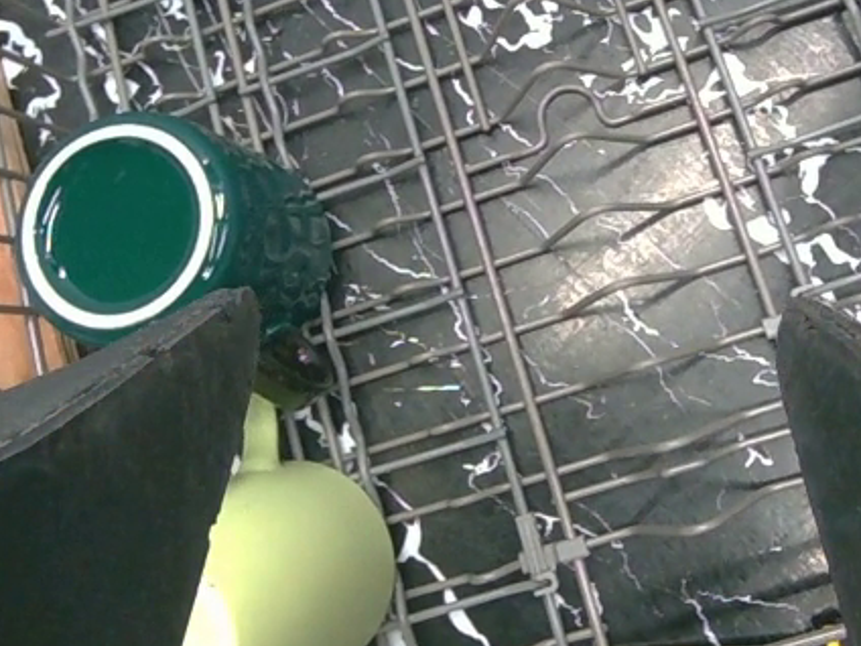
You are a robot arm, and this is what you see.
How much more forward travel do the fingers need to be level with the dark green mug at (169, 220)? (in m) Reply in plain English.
Counting only the direction the gripper points, the dark green mug at (169, 220) is ahead of the jaw tips by 0.100 meters.

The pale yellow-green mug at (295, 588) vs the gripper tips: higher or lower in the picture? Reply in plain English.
The pale yellow-green mug at (295, 588) is lower in the picture.

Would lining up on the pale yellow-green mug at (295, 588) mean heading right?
no

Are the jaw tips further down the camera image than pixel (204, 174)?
Yes.

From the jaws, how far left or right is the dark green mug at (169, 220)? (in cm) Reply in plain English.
Compared with the fingertips, the dark green mug at (169, 220) sits off to the side by 11.6 centimeters left.

